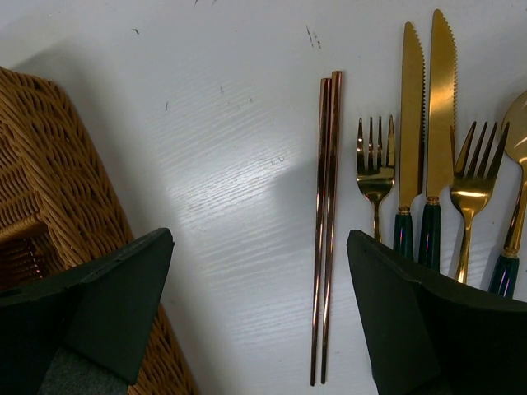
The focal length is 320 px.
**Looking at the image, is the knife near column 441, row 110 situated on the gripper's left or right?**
right

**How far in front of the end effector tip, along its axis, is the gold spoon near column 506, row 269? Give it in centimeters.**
~1.1 cm

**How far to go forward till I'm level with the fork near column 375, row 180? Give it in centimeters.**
~6.3 cm

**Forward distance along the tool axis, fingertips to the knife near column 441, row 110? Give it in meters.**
~0.085 m

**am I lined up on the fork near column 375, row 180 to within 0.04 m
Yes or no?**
no

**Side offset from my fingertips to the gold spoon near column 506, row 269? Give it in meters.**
0.151 m to the right

